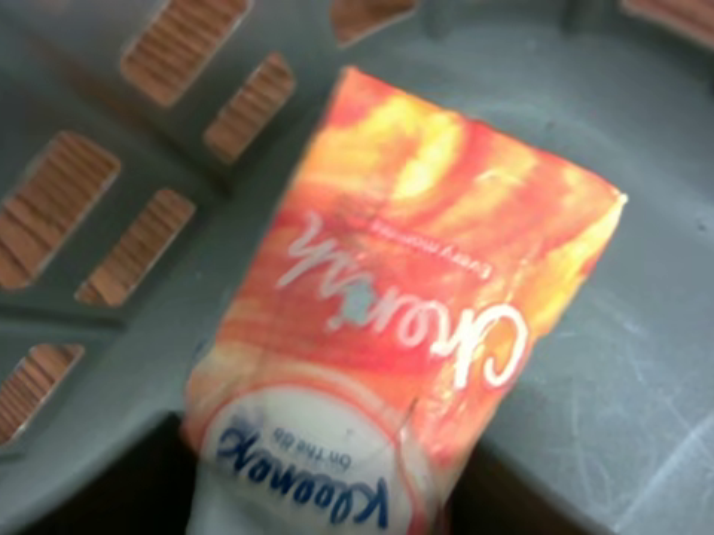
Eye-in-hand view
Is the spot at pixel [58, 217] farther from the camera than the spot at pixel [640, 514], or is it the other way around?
The spot at pixel [58, 217]
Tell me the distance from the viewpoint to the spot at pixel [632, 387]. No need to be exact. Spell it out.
Ten centimetres
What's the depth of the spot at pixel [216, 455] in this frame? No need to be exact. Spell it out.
Seven centimetres
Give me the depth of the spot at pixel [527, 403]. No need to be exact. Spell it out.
Ten centimetres
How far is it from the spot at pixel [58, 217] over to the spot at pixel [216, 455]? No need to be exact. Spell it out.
Thirteen centimetres
